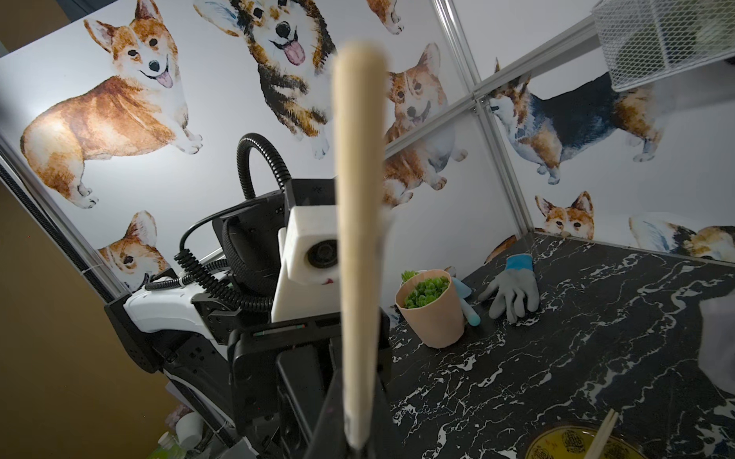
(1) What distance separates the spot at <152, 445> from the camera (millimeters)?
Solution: About 752 millimeters.
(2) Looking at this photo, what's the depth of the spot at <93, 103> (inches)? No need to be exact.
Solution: Roughly 21 inches.
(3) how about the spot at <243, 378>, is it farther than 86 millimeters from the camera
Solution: yes
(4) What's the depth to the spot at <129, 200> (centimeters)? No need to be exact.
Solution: About 57 centimeters.
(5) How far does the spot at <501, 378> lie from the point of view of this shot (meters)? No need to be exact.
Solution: Estimated at 0.45 meters.
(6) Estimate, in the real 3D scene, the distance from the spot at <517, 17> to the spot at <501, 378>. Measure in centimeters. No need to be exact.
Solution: approx 67 centimeters
